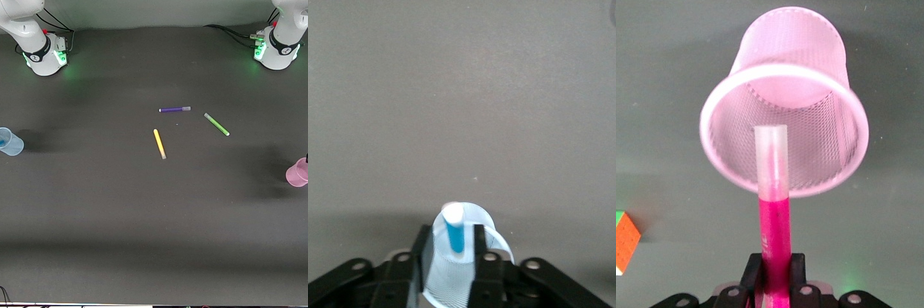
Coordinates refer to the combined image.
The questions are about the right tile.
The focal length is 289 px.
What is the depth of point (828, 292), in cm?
13.9
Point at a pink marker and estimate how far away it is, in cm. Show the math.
Location: (774, 222)
Edges: (761, 237), (790, 236)
Size in pixels = √((790 − 761)² + (237 − 236)²) = 29 px
Physical size ≈ 1.5 cm
Depth = focal length × physical size / size in pixels = 289 × 1.5 / 29 = 14.9 cm
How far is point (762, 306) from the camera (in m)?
0.477
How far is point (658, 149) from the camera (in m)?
0.293
